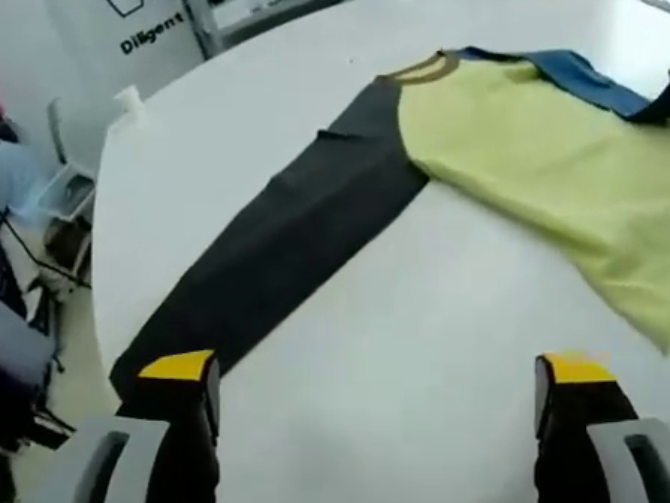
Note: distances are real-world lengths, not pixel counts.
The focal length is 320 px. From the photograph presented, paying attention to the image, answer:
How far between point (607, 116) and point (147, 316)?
0.53 m

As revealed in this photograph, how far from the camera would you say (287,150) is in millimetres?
337

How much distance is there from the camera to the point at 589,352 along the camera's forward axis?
13.8 cm

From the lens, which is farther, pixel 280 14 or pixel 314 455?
pixel 280 14

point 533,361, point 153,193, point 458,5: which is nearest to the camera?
point 533,361

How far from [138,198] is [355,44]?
0.48 meters

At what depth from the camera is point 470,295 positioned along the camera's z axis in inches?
7.39

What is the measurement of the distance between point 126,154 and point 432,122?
0.56 meters

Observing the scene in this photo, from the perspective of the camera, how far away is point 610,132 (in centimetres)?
22.6

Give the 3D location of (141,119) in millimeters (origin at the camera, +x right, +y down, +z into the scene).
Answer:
(-493, -305, 630)

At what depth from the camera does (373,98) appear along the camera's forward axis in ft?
1.16

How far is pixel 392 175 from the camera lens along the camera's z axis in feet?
0.86

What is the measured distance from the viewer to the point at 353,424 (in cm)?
16.2

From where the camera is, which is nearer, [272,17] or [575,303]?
[575,303]

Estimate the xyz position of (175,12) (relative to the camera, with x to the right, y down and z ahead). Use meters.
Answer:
(-1.300, -1.725, 1.674)

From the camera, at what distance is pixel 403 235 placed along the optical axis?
0.23 meters

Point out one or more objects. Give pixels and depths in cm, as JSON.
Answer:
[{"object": "blue sleeve", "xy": [573, 84], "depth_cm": 28.1}, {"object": "shirt", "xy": [551, 159], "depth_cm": 22.7}, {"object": "dark sleeve", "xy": [289, 241], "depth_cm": 25.3}]

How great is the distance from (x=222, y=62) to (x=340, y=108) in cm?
58.2
